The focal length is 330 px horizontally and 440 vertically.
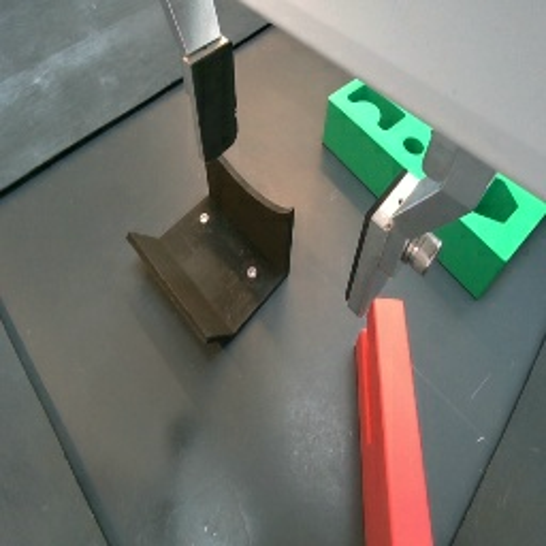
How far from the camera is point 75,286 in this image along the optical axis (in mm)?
336

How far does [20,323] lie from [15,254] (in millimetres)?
68

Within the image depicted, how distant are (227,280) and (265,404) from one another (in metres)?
0.099

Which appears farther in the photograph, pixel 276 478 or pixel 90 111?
pixel 90 111

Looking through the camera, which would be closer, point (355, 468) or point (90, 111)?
point (355, 468)

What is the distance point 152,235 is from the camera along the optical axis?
0.366 meters

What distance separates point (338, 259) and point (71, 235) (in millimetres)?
292

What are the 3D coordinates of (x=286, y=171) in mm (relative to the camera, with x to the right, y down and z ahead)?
(25, -94, 410)

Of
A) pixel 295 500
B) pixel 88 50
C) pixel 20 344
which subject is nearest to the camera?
pixel 295 500

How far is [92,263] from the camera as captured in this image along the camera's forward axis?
0.349 m

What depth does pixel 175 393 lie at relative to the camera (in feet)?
0.952

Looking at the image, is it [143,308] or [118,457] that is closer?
[118,457]

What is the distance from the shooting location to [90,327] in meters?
0.317

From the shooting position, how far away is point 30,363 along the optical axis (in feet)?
0.986

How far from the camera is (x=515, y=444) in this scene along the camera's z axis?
258mm

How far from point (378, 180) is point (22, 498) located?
385 millimetres

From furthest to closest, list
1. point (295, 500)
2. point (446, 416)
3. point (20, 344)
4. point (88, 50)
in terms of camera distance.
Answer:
point (88, 50), point (20, 344), point (446, 416), point (295, 500)

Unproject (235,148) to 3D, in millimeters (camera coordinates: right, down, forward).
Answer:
(-40, -121, 428)

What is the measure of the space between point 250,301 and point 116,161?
0.769 feet

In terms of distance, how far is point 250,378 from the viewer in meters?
0.297

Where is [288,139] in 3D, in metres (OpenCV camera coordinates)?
(0.029, -0.132, 0.437)

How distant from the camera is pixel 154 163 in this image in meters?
0.415

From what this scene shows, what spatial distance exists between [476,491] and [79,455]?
317mm
